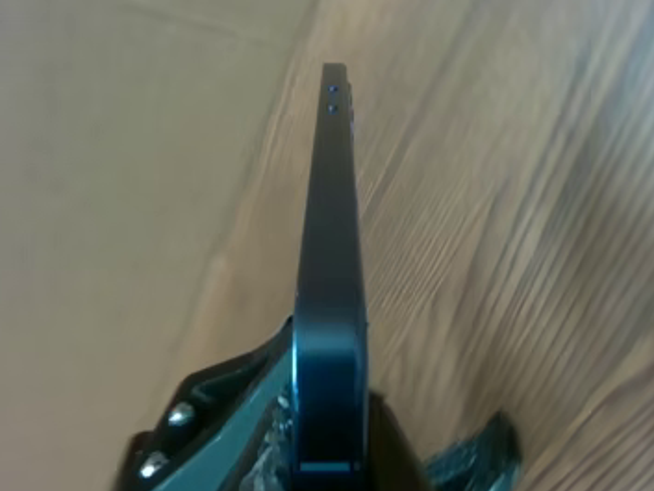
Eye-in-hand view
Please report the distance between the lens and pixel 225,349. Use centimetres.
approximately 62.7 cm
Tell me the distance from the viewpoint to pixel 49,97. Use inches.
approximately 17.6 in
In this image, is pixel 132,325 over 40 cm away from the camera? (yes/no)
yes
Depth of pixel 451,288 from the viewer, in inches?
approximately 16.0 in
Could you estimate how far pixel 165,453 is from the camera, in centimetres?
approximately 18.9 cm
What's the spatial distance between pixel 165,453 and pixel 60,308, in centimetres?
approximately 43.5 cm
